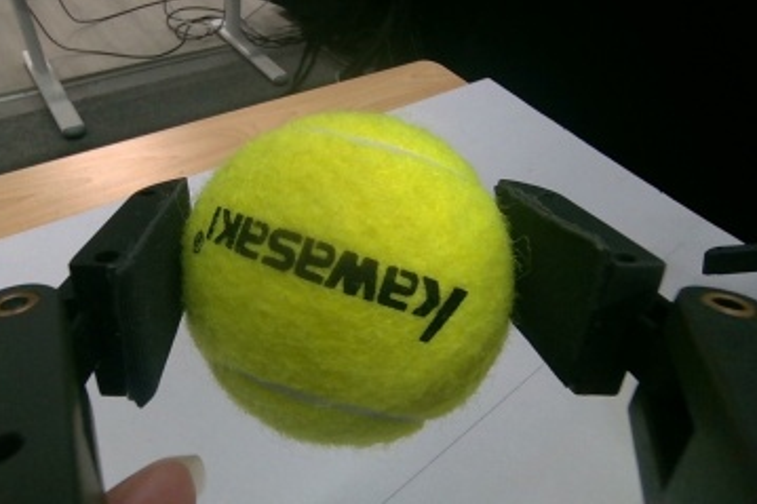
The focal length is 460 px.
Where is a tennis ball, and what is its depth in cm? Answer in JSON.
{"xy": [346, 262], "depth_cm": 8.0}
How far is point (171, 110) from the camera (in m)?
1.60
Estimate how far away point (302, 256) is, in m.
0.08
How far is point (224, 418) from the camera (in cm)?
27.8
